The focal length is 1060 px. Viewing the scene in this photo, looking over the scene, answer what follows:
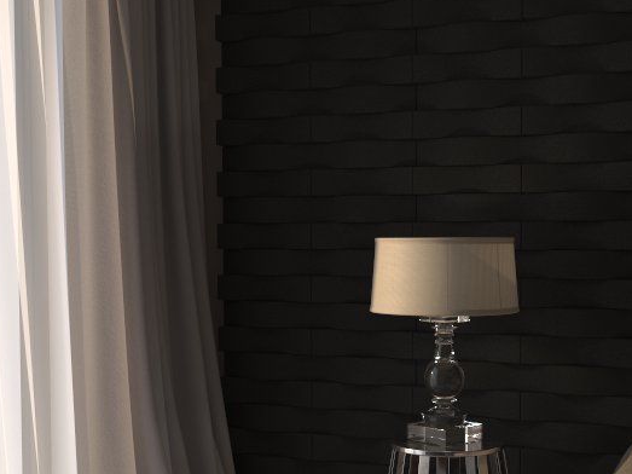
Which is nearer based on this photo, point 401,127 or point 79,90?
point 79,90

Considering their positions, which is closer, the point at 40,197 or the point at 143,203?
the point at 40,197

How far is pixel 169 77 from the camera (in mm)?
3914

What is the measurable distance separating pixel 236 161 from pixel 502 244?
4.46 ft

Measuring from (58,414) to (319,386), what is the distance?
3.54 feet

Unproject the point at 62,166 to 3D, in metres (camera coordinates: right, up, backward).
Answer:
(-0.83, 0.23, -3.58)

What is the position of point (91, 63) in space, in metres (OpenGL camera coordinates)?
(-0.70, 0.54, -3.43)

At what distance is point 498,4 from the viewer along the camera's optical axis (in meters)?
3.71

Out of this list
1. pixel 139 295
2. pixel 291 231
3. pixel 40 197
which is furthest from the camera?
pixel 291 231

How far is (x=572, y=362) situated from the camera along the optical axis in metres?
3.62

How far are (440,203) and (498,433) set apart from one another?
2.77 ft

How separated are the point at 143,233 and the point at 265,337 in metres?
0.71

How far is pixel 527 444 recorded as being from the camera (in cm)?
369

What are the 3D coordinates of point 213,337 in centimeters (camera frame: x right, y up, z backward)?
(-39, -39, -408)

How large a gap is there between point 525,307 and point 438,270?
2.46ft

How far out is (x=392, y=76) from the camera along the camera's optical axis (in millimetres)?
3873

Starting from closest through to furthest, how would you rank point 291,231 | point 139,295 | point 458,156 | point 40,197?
point 40,197 < point 139,295 < point 458,156 < point 291,231

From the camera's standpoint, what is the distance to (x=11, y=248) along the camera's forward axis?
2977 millimetres

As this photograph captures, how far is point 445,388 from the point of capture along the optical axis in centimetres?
323

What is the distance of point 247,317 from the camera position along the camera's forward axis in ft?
13.5

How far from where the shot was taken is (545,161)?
3657 mm

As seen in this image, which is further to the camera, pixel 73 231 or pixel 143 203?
pixel 143 203

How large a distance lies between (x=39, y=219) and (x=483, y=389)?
1624 mm
